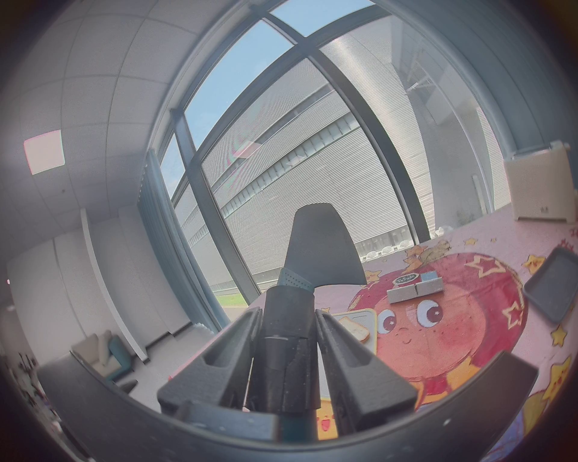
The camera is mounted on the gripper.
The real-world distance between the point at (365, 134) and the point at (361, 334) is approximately 0.957 m.
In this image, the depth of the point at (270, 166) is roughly 1.127 m.
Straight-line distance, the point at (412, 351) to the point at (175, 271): 2.546 m.
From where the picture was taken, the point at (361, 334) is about 0.229 m away.
